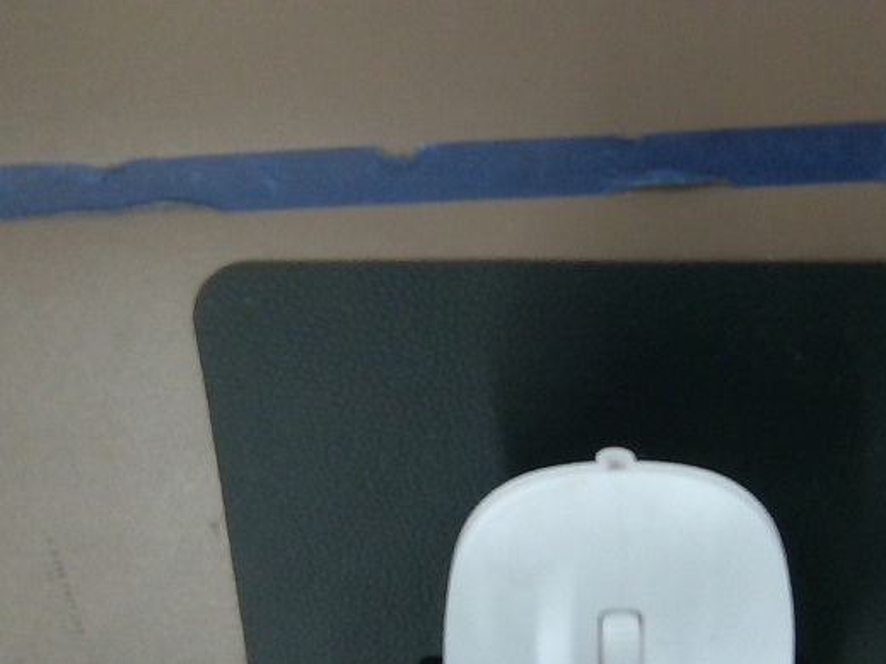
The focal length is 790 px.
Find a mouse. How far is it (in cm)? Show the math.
Pixel: (620, 605)
Edges: (444, 633), (792, 633)
Span in pixels = 792 − 444 = 348 px
Physical span ≈ 5.8 cm
Distance = focal length × physical span / span in pixels = 790 × 5.8 / 348 = 13.2 cm
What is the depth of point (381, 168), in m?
0.139
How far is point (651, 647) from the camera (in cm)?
13.1
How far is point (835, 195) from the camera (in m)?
0.139
